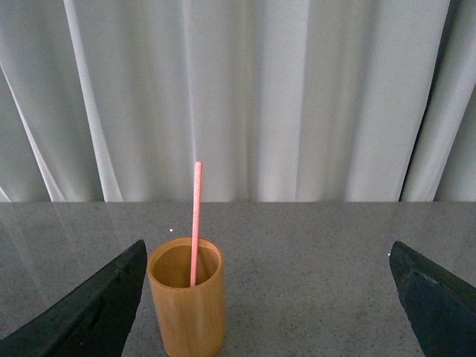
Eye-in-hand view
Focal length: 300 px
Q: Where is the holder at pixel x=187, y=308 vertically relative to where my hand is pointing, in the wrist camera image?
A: Down: 189 millimetres
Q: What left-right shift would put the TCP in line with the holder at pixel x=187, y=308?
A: Left: 59 millimetres
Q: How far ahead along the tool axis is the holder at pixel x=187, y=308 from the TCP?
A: 117 millimetres
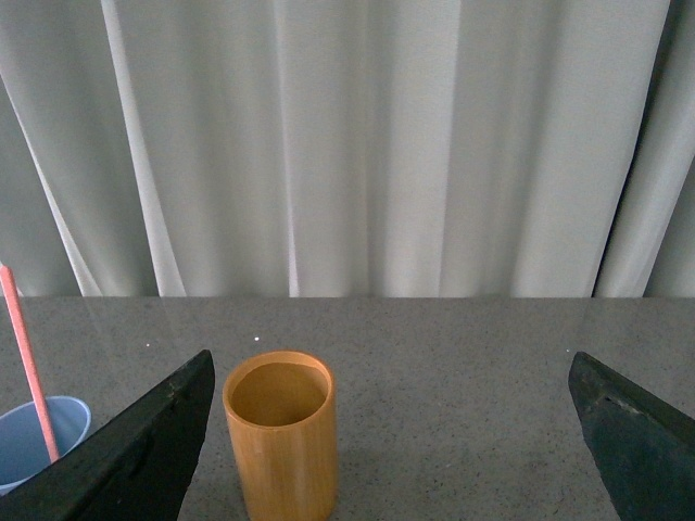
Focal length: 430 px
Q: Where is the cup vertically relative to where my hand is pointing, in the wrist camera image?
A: Down: 215 millimetres
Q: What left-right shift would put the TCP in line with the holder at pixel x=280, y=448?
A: Left: 54 millimetres
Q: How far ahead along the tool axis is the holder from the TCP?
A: 114 millimetres
